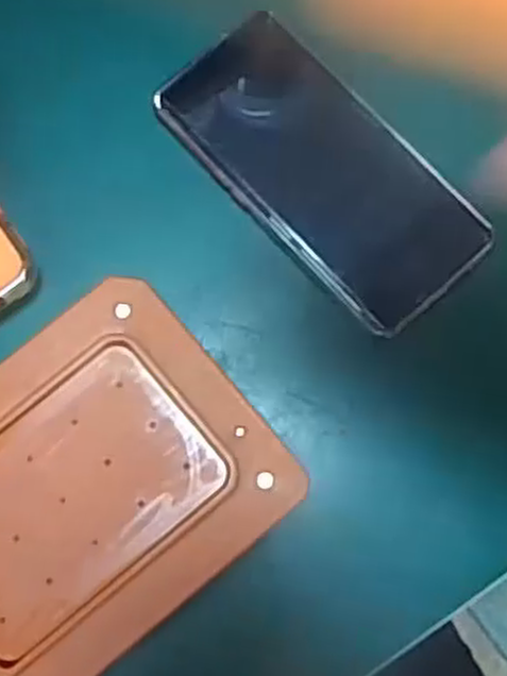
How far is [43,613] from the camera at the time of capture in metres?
0.293

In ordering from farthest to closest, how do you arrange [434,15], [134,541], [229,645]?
1. [229,645]
2. [134,541]
3. [434,15]

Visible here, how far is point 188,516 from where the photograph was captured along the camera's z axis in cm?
30.4

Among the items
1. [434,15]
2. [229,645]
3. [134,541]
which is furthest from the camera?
[229,645]

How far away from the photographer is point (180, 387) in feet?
1.023

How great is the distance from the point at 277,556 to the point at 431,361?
114 mm

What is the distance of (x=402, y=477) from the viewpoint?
389 mm

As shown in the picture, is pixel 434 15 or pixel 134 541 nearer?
pixel 434 15

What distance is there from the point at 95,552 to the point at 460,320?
199 mm

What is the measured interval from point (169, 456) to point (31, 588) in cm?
7.0

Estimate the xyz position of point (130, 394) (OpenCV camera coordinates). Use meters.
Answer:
(-0.047, 0.022, 0.310)

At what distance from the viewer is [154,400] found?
31.0cm

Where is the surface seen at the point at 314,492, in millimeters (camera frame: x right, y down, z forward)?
(27, 71, 379)

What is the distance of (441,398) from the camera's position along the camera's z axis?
0.393 m

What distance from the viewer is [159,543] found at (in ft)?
0.990

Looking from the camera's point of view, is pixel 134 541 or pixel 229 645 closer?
pixel 134 541

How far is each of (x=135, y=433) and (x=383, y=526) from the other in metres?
0.138

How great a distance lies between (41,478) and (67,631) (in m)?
0.057

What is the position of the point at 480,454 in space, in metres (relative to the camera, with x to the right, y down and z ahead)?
(0.104, 0.054, 0.394)

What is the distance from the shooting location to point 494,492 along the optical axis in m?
0.393

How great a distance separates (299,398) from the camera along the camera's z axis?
380 mm

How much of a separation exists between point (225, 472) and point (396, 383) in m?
0.115
